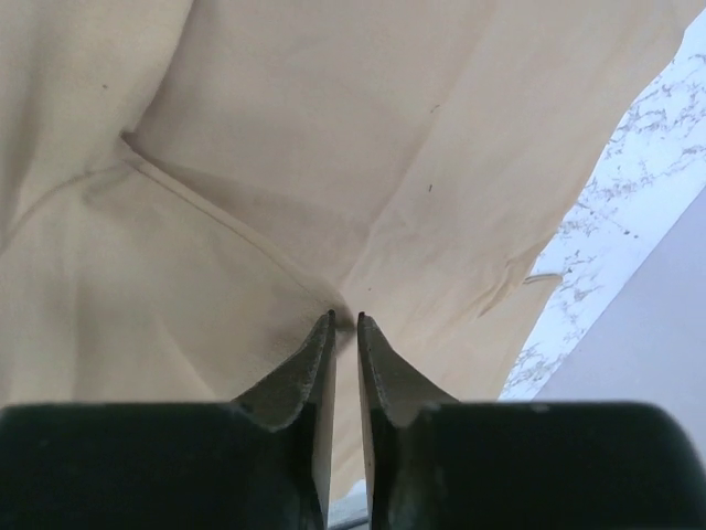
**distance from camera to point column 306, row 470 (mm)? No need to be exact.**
69 mm.

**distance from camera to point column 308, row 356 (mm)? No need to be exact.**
105 mm.

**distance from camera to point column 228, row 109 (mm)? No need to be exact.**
147 mm.

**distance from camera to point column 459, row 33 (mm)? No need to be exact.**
179 mm.

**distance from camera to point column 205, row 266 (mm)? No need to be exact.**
175 mm.

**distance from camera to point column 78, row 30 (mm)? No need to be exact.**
115 mm.

